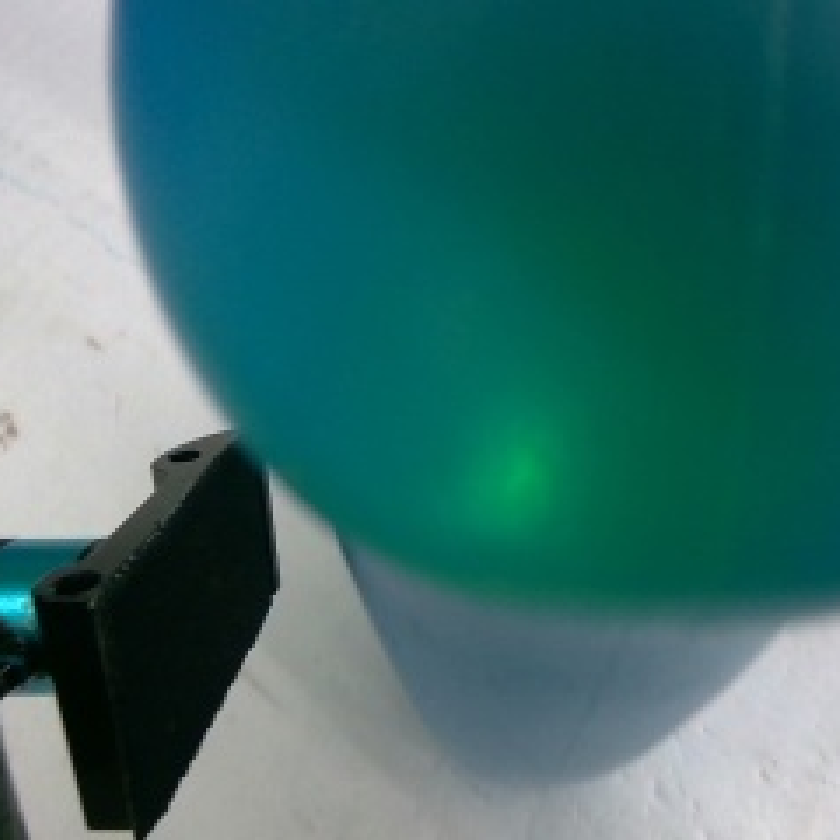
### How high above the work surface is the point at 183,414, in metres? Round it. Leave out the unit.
0.00

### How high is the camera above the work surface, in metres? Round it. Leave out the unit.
0.18

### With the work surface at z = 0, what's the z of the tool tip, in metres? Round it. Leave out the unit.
0.08

